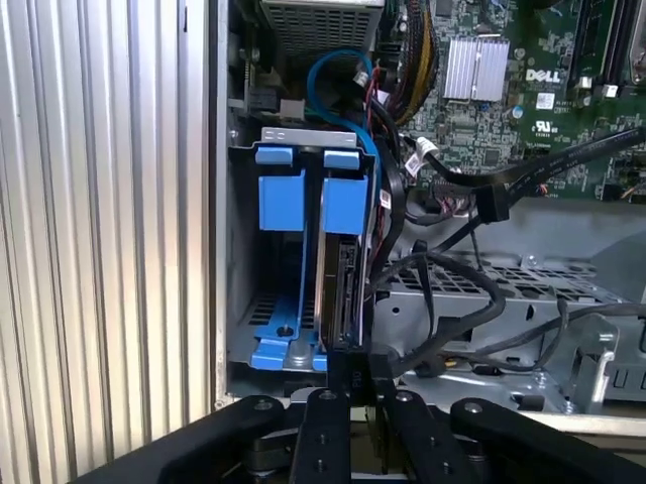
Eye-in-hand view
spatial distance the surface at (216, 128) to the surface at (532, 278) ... 26 centimetres.
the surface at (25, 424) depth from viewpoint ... 39 centimetres.
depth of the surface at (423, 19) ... 22 centimetres.
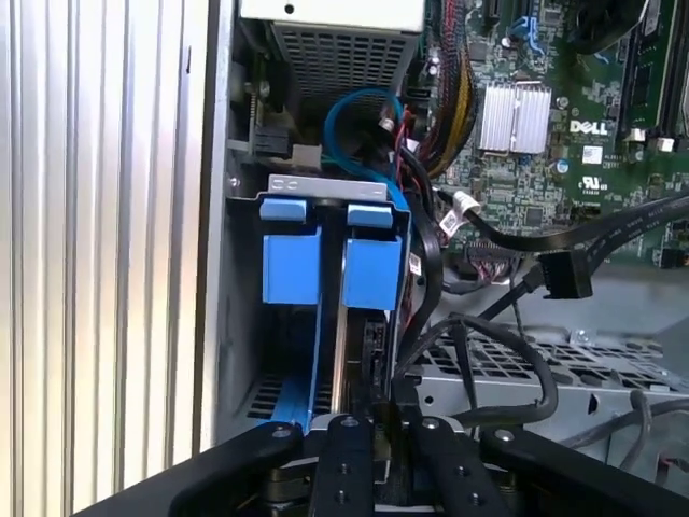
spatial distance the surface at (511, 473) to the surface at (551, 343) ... 24 centimetres.
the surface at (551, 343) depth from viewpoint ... 31 centimetres.
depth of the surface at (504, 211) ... 29 centimetres.
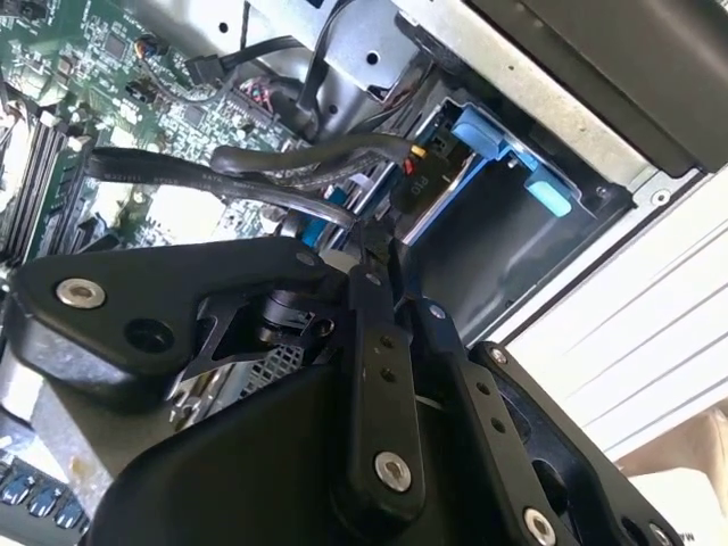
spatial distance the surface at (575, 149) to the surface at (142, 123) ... 27 centimetres.
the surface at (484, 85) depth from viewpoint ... 14 centimetres.
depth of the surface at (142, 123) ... 30 centimetres.
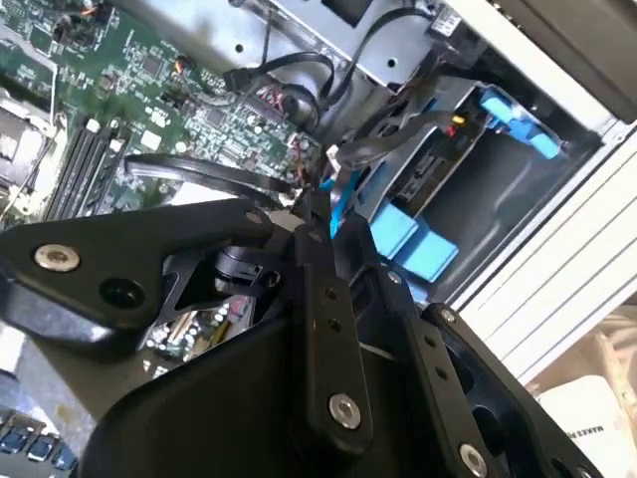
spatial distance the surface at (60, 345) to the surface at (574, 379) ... 70 centimetres.
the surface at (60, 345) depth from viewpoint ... 6 centimetres.
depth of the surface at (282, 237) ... 11 centimetres.
